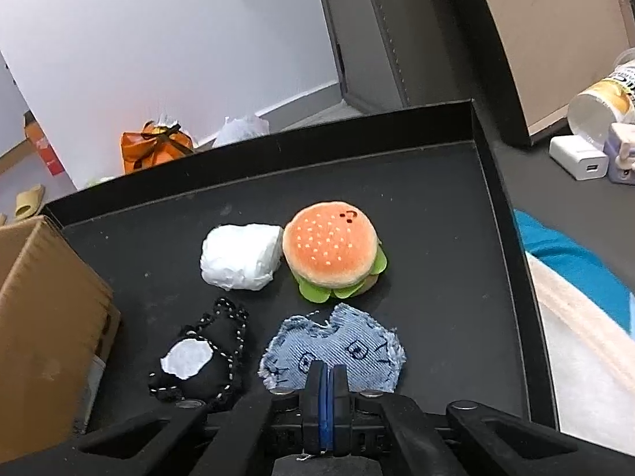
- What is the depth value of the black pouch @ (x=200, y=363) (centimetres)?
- 21.4 cm.
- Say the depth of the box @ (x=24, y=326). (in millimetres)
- 181 mm.
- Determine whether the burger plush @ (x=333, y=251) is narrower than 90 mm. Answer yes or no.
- Yes.
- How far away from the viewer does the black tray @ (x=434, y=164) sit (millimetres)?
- 280 mm.
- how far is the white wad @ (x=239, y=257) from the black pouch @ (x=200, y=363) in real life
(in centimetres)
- 6.4 cm.
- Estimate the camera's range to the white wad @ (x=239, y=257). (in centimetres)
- 23.9 cm.
